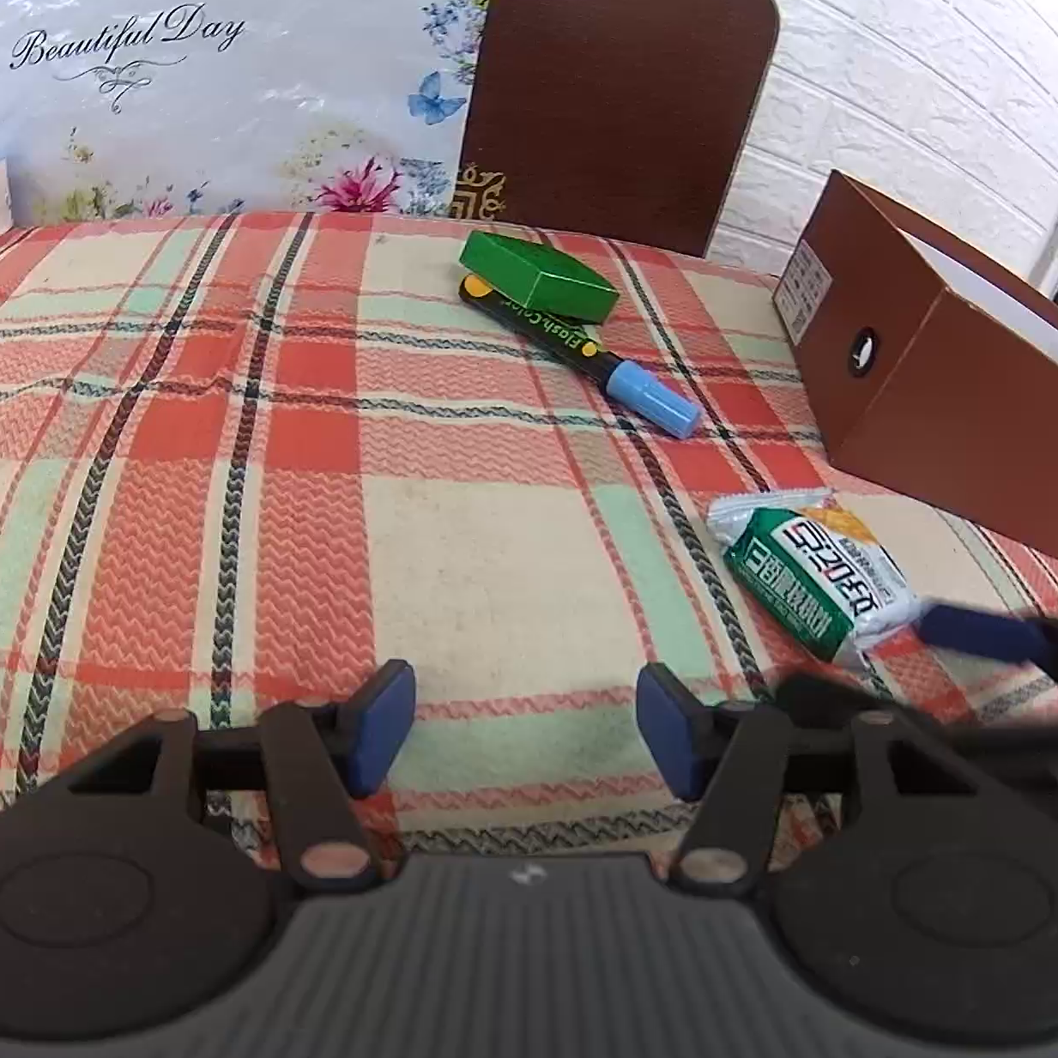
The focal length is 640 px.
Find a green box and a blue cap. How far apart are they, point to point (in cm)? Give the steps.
Green box: at (541, 276), depth ≈ 27.5 cm
Blue cap: at (655, 399), depth ≈ 26.4 cm
Difference across the image ≈ 7.6 cm
Depth difference = 27.5 − 26.4 = 1.1 cm
Total distance = √(difference across the image² + depth difference²) = √(7.6² + 1.1²) = 7.7 cm
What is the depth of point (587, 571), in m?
0.200
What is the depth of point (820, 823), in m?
0.146
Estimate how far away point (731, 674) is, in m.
0.183
